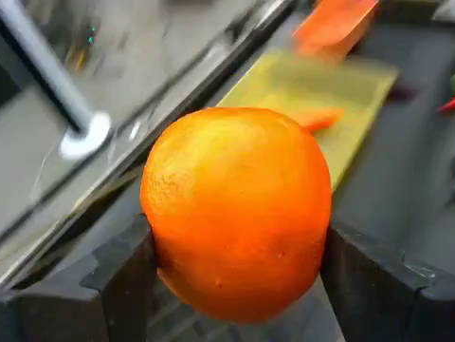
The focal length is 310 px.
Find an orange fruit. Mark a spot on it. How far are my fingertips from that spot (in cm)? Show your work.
Where the fingertips would meet: at (238, 227), depth ≈ 11.0 cm
Orange fruit: at (236, 196), depth ≈ 8.3 cm
Ahead = object depth - fingertip depth = 8.3 - 11.0 = -2.7 cm
Right of the fingertips ≈ -0.3 cm
Down from the fingertips ≈ -1.3 cm
Straight-line distance = sqrt(ahead^2 + right^2 + down^2) = sqrt((-2.7)^2 + (-0.3)^2 + (-1.3)^2) = 3.0 cm
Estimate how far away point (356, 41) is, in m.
0.537
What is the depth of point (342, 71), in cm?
42.8
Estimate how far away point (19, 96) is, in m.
2.321
